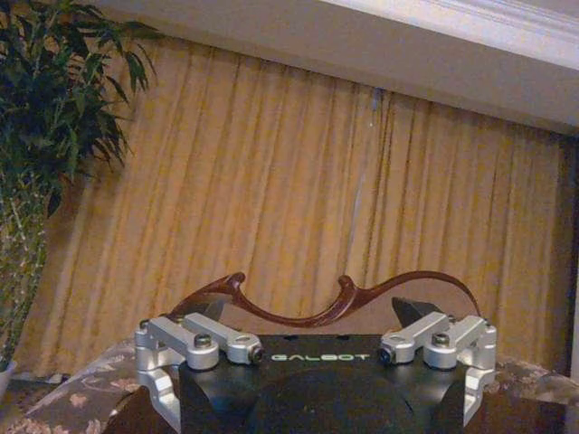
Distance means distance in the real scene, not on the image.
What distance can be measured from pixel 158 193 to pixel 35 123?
84.6 centimetres

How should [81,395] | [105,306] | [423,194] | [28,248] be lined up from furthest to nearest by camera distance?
[423,194], [105,306], [28,248], [81,395]

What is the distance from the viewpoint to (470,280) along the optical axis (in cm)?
255.2

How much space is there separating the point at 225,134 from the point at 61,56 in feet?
3.26

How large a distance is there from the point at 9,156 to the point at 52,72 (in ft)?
1.32

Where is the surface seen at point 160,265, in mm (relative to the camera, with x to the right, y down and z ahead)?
(-829, 281, 2254)

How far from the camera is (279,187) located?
2398mm

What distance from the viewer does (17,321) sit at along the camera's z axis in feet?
5.14

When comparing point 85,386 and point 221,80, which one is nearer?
point 85,386

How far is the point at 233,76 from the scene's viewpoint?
242.8cm

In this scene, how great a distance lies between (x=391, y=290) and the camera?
189.7 centimetres

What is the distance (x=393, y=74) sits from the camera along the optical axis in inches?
89.80

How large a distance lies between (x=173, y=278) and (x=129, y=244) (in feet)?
1.14

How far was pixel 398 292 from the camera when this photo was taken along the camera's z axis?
6.162 ft

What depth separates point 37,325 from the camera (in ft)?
6.85

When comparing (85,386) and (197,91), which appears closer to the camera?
(85,386)

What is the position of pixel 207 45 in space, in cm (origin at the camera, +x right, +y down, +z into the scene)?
(-57.0, -120.0, 241.8)

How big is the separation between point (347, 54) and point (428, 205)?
46.62 inches

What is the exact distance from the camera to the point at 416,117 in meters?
2.62

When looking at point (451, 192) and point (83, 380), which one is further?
point (451, 192)

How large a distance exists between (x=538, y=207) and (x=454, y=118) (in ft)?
3.07

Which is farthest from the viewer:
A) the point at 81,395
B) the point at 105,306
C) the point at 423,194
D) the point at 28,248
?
the point at 423,194

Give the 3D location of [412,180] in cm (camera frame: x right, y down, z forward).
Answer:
(88.0, -29.5, 256.5)
